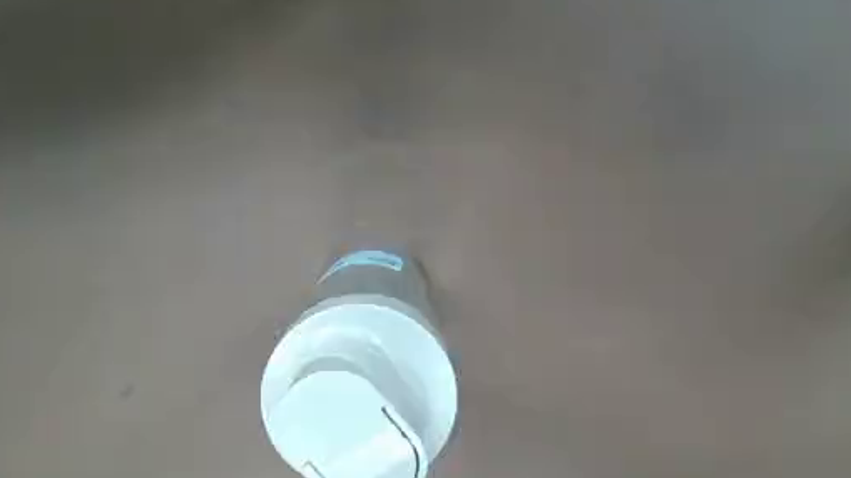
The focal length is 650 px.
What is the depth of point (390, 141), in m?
0.41
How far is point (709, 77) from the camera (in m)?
0.41
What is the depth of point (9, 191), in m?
0.39
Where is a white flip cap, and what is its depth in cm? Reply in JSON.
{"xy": [361, 411], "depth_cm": 16.5}
